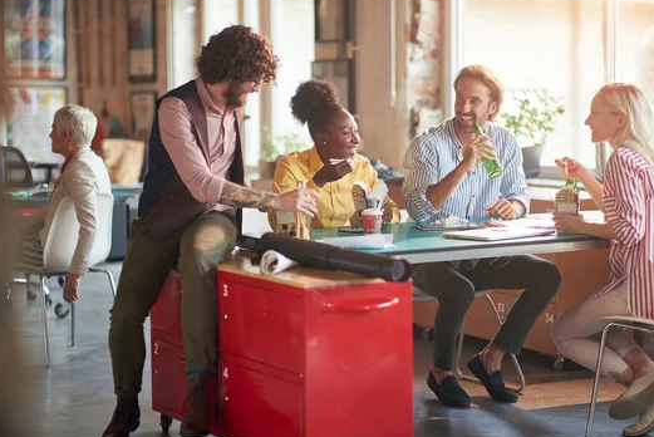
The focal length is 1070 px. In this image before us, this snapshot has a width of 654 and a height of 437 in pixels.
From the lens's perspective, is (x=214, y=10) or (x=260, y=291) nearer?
(x=260, y=291)

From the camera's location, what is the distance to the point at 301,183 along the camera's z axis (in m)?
3.74

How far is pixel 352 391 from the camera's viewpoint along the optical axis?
10.4 feet

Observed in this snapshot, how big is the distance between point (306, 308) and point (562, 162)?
1484 millimetres

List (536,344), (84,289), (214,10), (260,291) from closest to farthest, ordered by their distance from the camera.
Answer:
1. (260,291)
2. (536,344)
3. (84,289)
4. (214,10)

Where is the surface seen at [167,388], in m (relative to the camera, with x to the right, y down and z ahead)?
(-0.58, 0.61, 3.85)

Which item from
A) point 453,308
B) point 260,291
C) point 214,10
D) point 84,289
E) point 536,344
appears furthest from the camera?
point 214,10

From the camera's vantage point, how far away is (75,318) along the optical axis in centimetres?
646

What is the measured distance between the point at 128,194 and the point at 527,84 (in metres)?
3.03

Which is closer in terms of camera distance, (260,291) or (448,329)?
(260,291)

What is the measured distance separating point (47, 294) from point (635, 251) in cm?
418

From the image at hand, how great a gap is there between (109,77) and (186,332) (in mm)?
8273

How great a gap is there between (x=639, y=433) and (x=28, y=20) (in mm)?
3699

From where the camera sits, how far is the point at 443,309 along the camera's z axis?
423 cm

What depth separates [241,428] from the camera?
11.2ft

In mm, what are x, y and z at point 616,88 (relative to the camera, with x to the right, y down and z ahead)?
(1035, -464, 3826)

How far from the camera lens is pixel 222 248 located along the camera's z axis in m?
3.52

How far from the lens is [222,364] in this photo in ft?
11.4

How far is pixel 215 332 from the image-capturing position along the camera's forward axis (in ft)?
11.4

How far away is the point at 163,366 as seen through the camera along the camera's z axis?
3865 mm

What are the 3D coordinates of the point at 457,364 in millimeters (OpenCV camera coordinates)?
(566, 634, 4643)

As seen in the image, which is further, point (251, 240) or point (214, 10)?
point (214, 10)

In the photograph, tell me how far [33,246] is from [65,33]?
21.6ft
